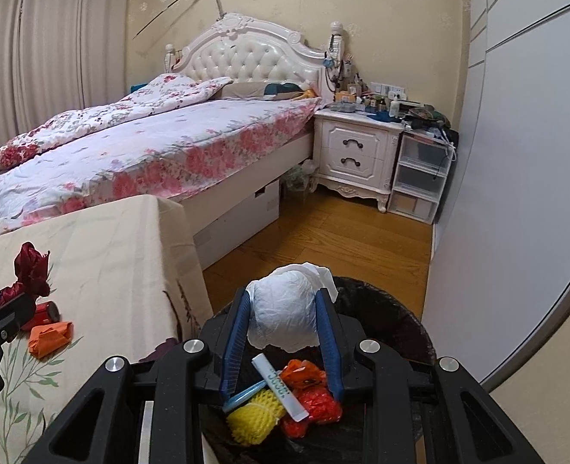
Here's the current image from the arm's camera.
Which one's nearer, the surface at (239, 239) or the surface at (436, 323)? Answer in a sentence.

Of the surface at (239, 239) and the surface at (436, 323), the shallower in depth is the surface at (436, 323).

Which one is more in the foreground, the bin seen at (390, 319) or the crumpled white paper ball seen at (282, 310)? Answer in a sentence.

Of the two, the bin seen at (390, 319) and the crumpled white paper ball seen at (282, 310), the one nearest the camera is the crumpled white paper ball.

How far is the bin seen at (390, 319) to the crumpled white paper ball seen at (282, 310)? In millimetres, please. Answer in a sentence.

The distance separating the bin seen at (390, 319) and the crumpled white paper ball seen at (282, 310) is roughly 255mm.

